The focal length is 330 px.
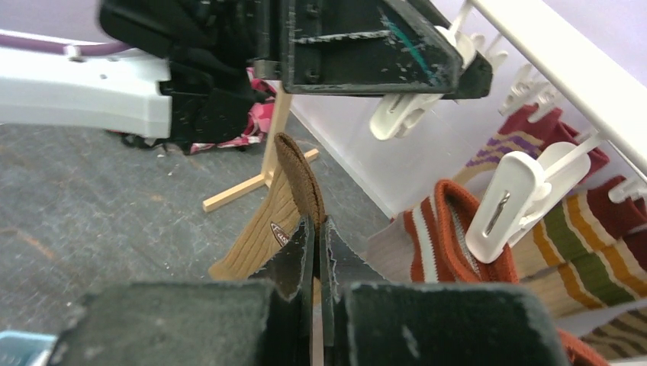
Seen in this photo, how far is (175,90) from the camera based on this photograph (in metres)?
0.242

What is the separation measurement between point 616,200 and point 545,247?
10.1 cm

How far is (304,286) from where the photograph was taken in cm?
7.3

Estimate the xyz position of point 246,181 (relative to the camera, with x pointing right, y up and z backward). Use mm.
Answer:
(-144, 4, -635)

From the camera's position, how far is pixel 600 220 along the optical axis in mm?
389

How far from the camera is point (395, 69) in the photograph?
13.4cm

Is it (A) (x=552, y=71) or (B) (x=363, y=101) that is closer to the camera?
(A) (x=552, y=71)

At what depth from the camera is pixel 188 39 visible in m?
0.216

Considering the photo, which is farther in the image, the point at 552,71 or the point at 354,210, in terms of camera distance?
the point at 354,210

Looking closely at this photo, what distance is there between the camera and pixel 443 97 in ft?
0.471

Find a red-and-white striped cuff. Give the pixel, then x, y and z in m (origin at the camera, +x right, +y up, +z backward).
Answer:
[439, 229], at (0.051, -0.020, -0.144)

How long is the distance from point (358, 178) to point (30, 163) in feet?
2.007

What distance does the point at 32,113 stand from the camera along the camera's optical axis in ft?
0.741

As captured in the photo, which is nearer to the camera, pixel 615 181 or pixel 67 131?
pixel 615 181

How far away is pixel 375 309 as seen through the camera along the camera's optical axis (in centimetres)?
3.2

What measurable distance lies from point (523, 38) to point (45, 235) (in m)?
0.645

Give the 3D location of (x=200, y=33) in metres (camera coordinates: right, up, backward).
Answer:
(-0.078, 0.097, -0.211)

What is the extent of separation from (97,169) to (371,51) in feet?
2.026
